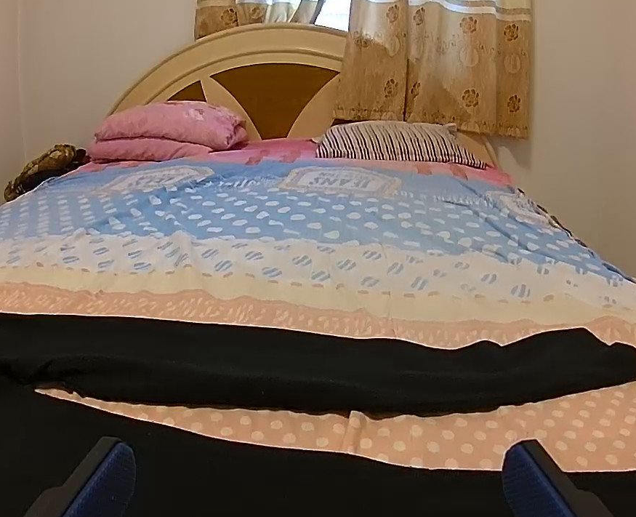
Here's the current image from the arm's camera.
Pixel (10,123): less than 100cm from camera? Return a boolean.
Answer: False
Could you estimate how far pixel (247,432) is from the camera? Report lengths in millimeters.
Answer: About 316mm from the camera.
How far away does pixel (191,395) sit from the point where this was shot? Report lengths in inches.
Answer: The camera is 13.8in from pixel (191,395).
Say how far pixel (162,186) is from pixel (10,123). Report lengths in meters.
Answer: Around 1.638m, point to point.
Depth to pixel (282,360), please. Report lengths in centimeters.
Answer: 40.9cm from the camera.
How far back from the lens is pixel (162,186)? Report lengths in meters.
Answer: Looks like 1.182m.
